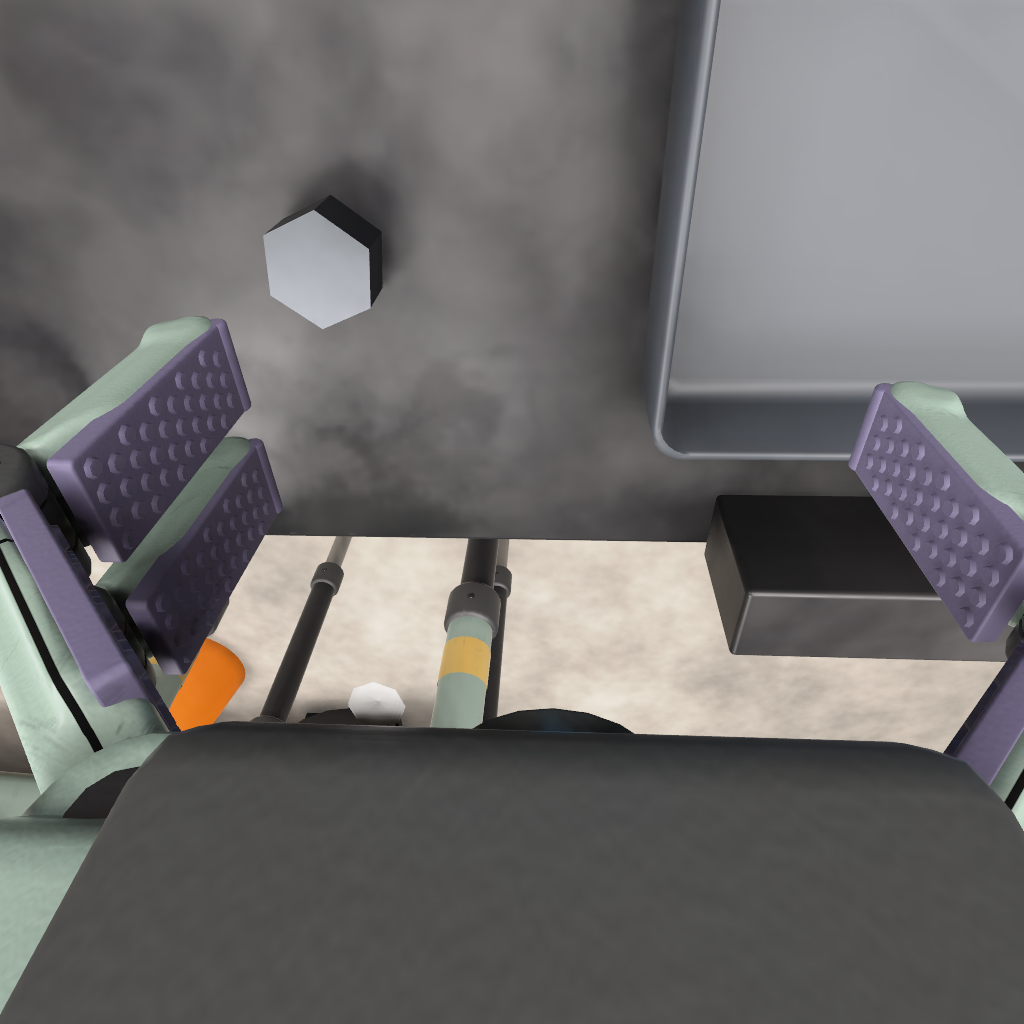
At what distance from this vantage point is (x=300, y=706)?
1908mm

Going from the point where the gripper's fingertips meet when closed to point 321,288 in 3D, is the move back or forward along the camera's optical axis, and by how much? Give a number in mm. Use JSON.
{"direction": "forward", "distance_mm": 48}

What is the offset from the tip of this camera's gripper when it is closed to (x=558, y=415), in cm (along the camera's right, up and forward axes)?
(0.8, 1.4, 8.7)

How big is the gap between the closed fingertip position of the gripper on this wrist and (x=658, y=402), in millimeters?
54

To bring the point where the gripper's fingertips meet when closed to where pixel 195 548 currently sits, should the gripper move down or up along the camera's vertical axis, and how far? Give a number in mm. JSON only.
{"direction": "down", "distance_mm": 24}

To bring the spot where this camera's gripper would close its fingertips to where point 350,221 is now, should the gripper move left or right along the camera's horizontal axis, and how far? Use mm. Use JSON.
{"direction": "left", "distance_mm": 51}

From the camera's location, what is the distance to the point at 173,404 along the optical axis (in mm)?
104

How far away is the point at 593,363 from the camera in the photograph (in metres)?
0.206

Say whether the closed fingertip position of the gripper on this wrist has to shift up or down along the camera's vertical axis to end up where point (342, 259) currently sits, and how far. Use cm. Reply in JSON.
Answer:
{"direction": "up", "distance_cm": 4.9}

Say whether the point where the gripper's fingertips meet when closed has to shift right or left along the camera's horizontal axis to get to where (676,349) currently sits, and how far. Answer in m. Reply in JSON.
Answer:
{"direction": "right", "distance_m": 0.042}

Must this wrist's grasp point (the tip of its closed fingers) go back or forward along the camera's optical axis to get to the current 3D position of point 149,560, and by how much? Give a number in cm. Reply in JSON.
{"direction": "back", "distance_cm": 2.4}

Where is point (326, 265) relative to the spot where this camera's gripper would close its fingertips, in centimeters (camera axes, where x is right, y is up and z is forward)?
(-5.8, 4.8, 4.4)

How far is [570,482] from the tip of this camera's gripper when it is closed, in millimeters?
105

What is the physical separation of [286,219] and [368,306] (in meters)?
0.031

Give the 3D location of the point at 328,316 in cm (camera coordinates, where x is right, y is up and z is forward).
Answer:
(-5.2, 5.5, 18.4)

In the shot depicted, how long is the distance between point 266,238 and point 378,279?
0.031m

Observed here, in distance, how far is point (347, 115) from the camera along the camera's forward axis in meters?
0.167

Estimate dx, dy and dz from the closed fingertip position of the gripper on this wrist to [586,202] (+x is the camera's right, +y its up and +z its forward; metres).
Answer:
(0.012, 0.066, 0.045)

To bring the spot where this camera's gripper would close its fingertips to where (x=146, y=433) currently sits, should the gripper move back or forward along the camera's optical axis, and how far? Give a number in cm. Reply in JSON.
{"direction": "back", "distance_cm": 3.3}

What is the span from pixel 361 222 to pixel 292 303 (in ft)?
0.096
